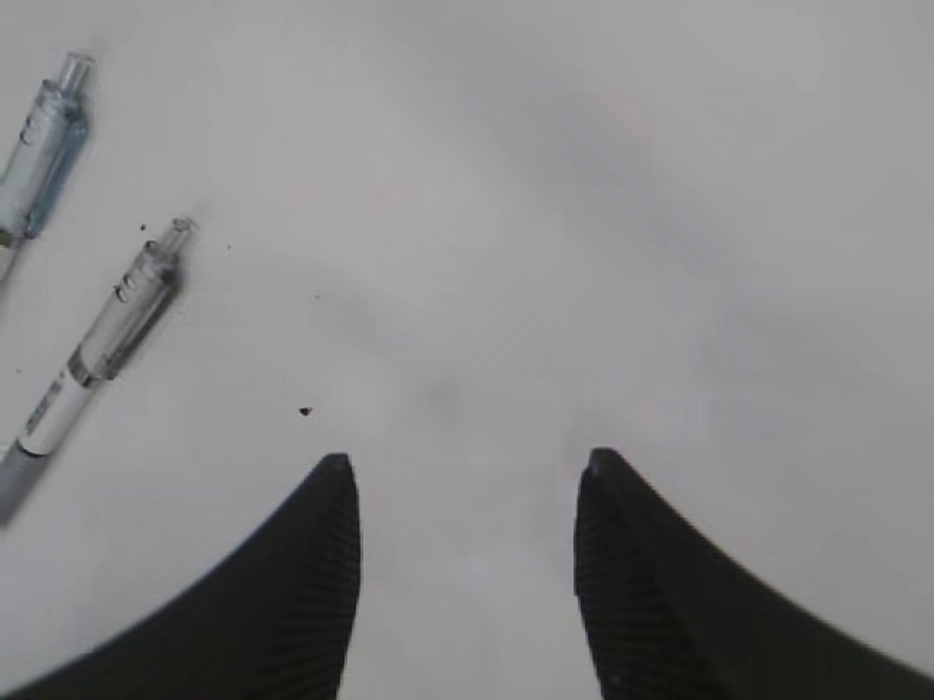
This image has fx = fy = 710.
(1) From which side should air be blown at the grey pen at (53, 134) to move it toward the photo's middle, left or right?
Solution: Left
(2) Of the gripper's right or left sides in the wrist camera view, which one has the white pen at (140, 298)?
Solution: Left
